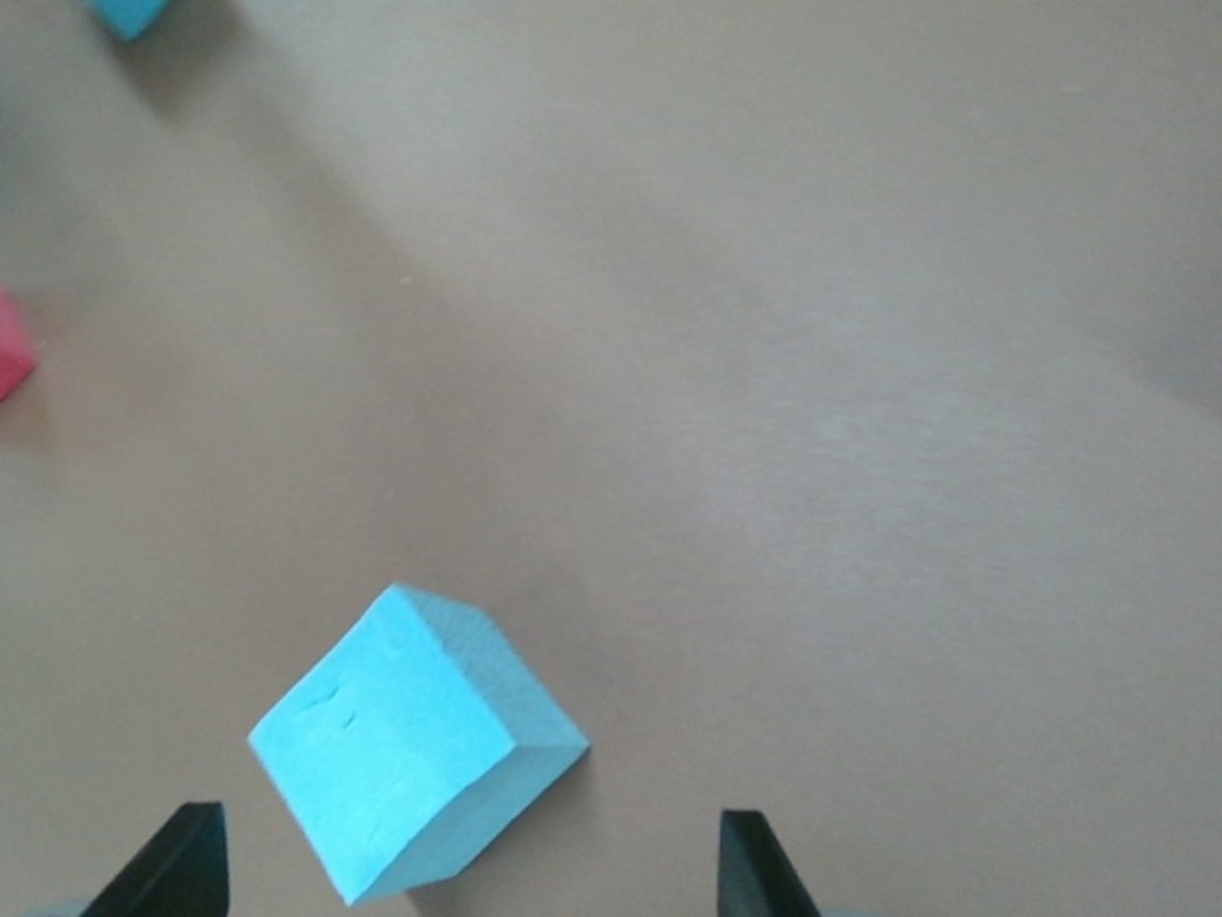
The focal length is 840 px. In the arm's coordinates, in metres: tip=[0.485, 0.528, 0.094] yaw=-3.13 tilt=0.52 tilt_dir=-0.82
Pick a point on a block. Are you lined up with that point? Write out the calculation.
Block: at (409, 747)
Going straight down, the gripper lands at: (620, 795)
Offset right in the image ~ -0.041 m
Offset up in the image ~ 0.015 m
Image right, in the arm's axes = (cos(yaw), sin(yaw)) = (cos(-3.13), sin(-3.13)) = (-1.000, -0.012)
Image up, in the arm's axes = (-sin(yaw), cos(yaw)) = (0.012, -1.000)
Move = offset right * image right + offset up * image up = -0.041 * (-1.000, -0.012) + 0.015 * (0.012, -1.000) = (0.041, -0.015) m
Target = tip + move = (0.485, 0.528) + (0.041, -0.015) = (0.526, 0.513) m
Length of the move = sqrt(0.041**2 + (-0.015)**2) = 0.044 m
Lined up (within 0.02 m)? 0.044 >= 0.02, so no
